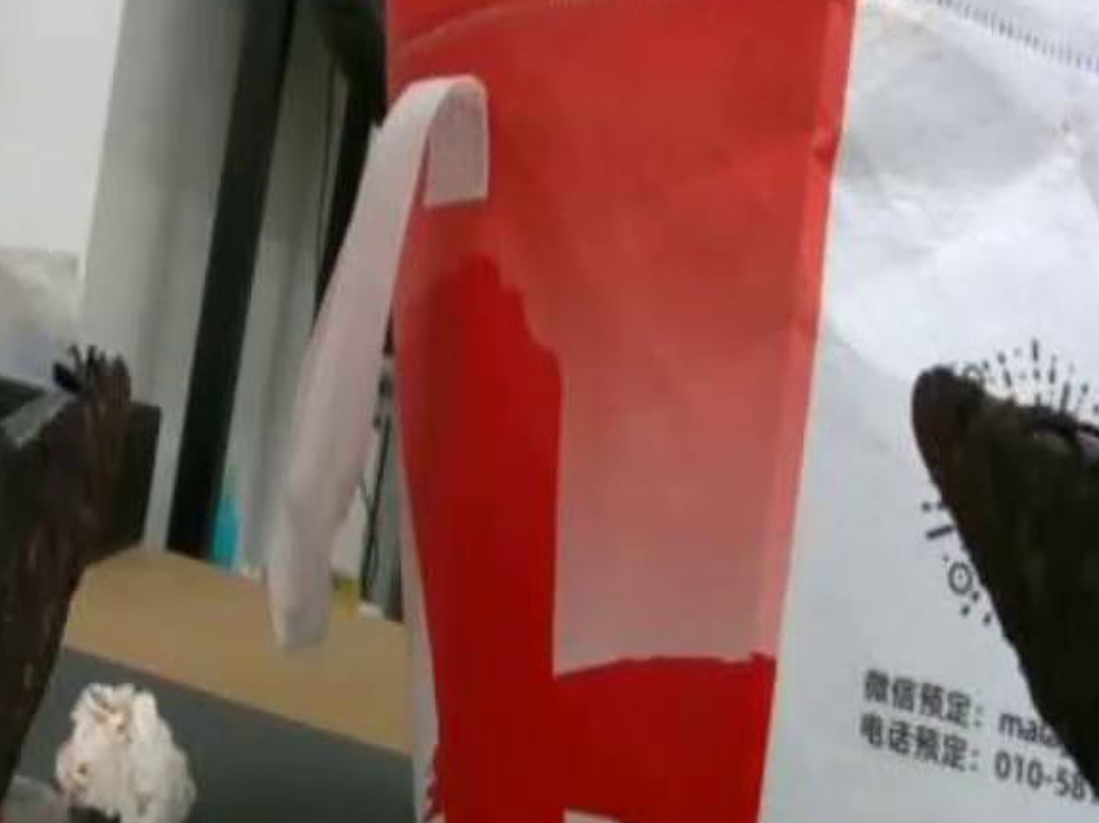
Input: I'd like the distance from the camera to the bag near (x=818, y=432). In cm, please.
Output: around 17.7 cm
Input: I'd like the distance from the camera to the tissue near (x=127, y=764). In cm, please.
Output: around 41.7 cm
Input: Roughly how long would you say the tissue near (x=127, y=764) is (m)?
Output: around 0.067 m
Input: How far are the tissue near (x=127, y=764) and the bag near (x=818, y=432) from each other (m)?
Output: around 0.342 m
